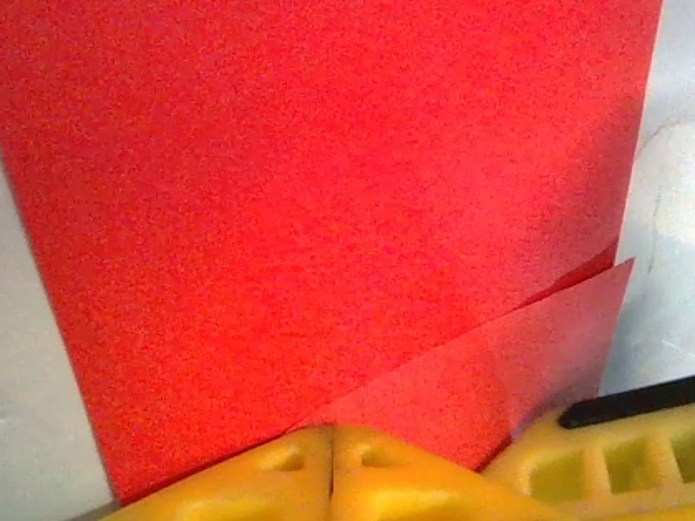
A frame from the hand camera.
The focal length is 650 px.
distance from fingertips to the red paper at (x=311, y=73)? 5.5 centimetres
